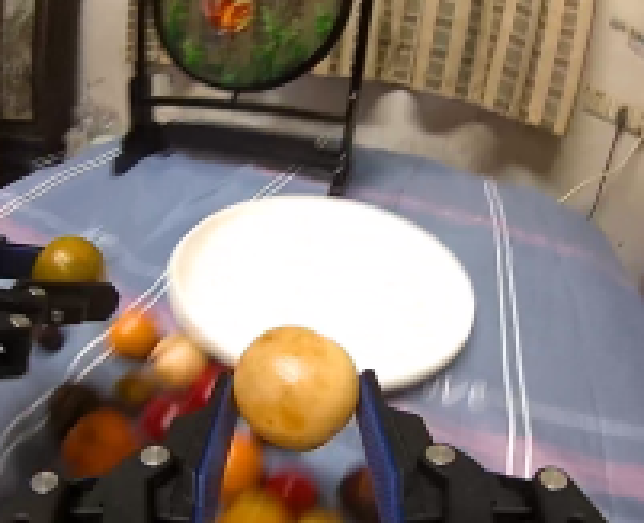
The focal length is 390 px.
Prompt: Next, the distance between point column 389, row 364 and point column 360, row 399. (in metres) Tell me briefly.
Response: About 0.172 m apart.

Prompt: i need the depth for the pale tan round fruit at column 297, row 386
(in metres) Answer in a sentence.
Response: The pale tan round fruit at column 297, row 386 sits about 0.100 m away.

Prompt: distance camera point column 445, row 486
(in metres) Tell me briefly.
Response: 0.064 m, roughly.

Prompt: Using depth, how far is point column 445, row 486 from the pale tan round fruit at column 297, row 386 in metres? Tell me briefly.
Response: Approximately 0.049 m.

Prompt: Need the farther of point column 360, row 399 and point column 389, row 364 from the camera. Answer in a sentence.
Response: Point column 389, row 364 is the farther one.

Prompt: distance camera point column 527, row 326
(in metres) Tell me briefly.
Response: 0.320 m.

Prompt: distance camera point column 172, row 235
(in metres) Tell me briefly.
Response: About 0.387 m.

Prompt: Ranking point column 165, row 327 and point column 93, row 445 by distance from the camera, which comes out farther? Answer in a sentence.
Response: The more distant is point column 165, row 327.

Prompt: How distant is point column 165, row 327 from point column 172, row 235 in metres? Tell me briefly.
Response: Around 0.138 m.

